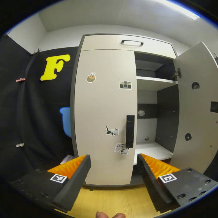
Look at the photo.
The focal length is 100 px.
The drawer at pixel (129, 42) sits 37.7 cm from the camera.
The distance between the lens and the white shelf at pixel (156, 83) is 46.0 cm.
The depth of the spot at pixel (120, 63) is 37.4 cm.
